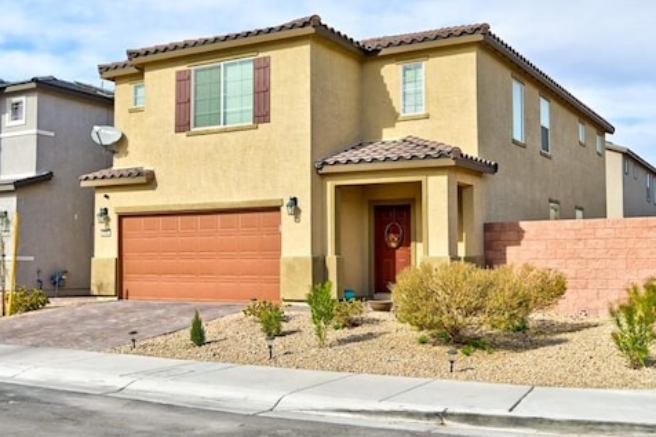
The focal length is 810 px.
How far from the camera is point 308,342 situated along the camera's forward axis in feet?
44.4

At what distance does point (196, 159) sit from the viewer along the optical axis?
62.3 feet

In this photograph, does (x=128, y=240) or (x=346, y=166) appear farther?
(x=128, y=240)

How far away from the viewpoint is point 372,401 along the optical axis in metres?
9.55

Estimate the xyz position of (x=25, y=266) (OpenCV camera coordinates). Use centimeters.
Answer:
(-827, 132, 2244)

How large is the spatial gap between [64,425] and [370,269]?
10978mm

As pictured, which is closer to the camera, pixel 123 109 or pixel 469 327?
pixel 469 327

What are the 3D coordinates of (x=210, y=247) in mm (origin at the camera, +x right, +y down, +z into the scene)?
(-2744, 672, 19001)

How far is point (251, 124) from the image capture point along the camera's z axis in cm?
1817

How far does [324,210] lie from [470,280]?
608 centimetres

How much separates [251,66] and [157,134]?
3083mm

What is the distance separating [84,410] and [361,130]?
11.2 metres

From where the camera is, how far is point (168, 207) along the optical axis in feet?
63.5

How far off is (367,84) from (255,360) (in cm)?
877

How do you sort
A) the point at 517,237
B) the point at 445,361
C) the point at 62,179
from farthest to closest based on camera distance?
the point at 62,179
the point at 517,237
the point at 445,361

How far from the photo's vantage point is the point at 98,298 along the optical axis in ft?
67.1

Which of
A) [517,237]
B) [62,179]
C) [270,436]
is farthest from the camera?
[62,179]

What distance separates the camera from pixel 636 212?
123 ft

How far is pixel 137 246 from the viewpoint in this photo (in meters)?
20.1

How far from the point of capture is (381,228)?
19046 mm

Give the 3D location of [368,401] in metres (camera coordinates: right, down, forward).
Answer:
(0.48, 2.15, 9.56)

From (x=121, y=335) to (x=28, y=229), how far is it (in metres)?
8.80

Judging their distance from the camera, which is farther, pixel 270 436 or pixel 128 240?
pixel 128 240
